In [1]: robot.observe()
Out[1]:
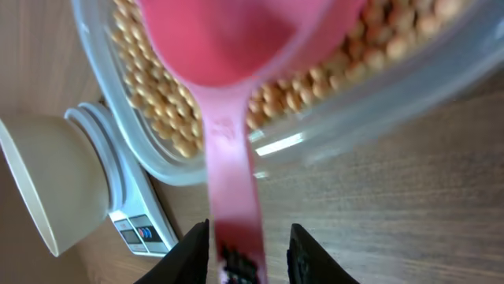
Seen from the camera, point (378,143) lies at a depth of 12.1 centimeters.
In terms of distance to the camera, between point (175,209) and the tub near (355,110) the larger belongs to point (175,209).
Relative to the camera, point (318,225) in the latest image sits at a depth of 15.9 centimeters.
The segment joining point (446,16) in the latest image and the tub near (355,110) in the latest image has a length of 3.5 centimeters.
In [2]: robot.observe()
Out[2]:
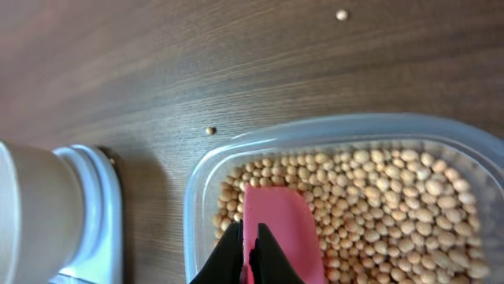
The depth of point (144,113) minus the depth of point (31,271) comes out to 7.2 centimeters.
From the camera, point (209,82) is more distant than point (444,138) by 15.2 centimeters.
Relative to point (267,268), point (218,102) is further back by 18.0 centimeters.
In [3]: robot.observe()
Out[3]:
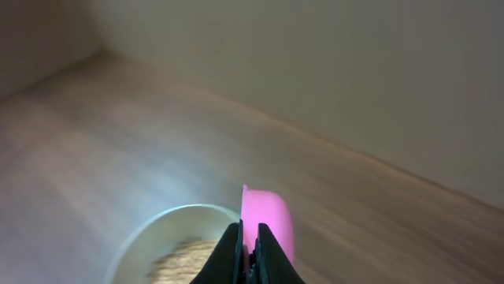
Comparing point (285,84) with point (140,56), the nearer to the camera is point (285,84).
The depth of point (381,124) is 40.9 centimeters.
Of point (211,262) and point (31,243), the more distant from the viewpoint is point (31,243).
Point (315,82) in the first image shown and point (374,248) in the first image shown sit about 10.5 centimeters from each other.
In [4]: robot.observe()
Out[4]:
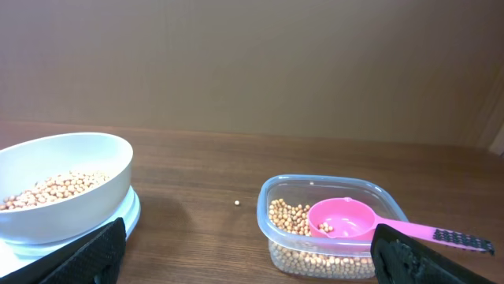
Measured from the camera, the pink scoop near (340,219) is 31.3 centimeters away.
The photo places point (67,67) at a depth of 58.8 centimeters.
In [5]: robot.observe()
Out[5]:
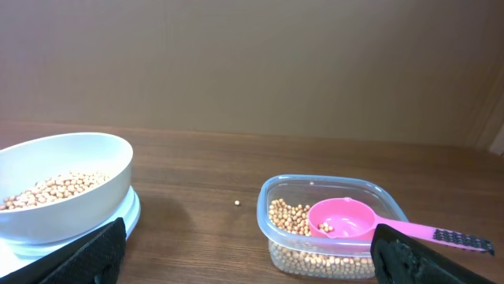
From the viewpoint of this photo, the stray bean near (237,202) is 39.7 centimeters away.
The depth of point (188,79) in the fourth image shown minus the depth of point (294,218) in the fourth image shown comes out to 26.1 centimeters.
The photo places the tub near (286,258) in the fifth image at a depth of 26.9 centimeters.
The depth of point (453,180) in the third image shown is 39.5 centimeters.
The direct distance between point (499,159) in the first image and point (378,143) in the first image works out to 4.2 centimeters.
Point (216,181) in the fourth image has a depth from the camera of 44.8 centimeters.
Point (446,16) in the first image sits 6.3 centimeters from the camera.
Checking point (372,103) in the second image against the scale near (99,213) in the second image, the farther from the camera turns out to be the scale near (99,213) in the second image.
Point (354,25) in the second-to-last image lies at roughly 51.7 centimeters from the camera.
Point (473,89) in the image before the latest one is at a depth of 55.9 centimeters.
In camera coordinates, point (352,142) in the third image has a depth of 47.1 centimeters.
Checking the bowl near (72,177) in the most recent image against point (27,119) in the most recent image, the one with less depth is the bowl near (72,177) in the most recent image.
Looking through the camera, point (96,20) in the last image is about 54.0 centimeters away.
